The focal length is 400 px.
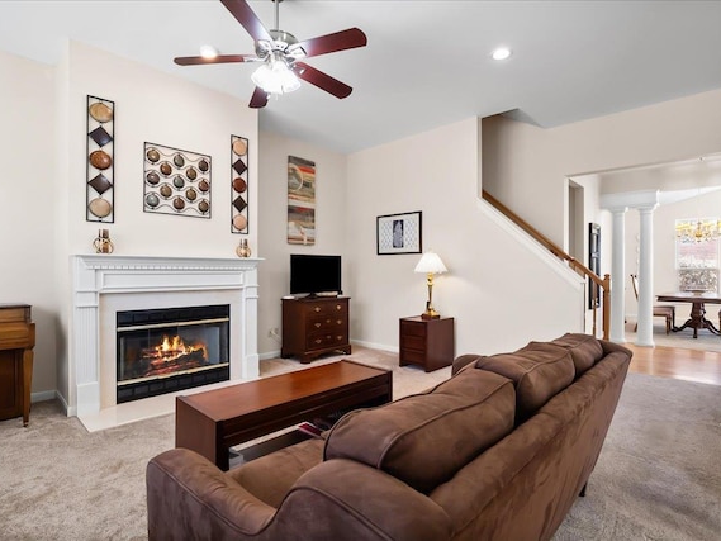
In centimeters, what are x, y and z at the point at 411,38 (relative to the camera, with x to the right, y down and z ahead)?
(39, -180, 308)

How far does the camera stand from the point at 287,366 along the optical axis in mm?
4664

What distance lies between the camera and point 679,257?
8856mm

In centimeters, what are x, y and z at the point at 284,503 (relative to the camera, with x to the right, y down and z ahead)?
(-15, 45, 75)

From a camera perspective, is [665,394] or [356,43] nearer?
[356,43]

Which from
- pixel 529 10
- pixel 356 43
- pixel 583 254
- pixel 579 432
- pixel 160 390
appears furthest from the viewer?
pixel 583 254

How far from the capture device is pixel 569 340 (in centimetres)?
191

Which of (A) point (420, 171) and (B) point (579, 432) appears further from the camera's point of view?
(A) point (420, 171)

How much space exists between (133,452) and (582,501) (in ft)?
8.38

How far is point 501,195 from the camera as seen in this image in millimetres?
5432

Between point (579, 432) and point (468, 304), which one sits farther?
point (468, 304)

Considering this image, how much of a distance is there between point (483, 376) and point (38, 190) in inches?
156

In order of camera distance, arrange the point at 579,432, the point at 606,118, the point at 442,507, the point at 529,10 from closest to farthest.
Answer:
the point at 442,507, the point at 579,432, the point at 529,10, the point at 606,118

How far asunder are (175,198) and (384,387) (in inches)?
102

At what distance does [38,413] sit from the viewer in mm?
3075

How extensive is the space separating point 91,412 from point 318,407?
6.98ft

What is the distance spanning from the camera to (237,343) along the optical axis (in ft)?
13.4

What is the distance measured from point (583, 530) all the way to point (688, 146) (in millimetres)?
4159

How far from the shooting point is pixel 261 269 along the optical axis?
5064 mm

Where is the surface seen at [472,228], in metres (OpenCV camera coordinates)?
(1.34, -0.51, 4.82)

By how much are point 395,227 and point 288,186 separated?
1582mm

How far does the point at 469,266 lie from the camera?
485 cm

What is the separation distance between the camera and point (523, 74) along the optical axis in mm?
3685
